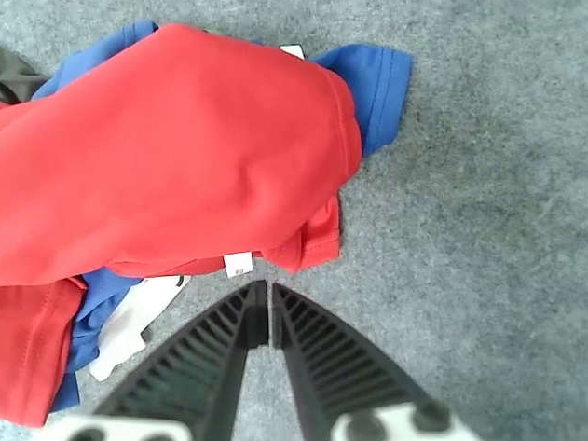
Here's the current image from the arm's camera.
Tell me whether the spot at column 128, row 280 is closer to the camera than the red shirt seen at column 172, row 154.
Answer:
Nope.
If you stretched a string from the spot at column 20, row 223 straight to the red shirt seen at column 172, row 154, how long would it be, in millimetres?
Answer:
66
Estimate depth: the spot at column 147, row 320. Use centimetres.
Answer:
28.8
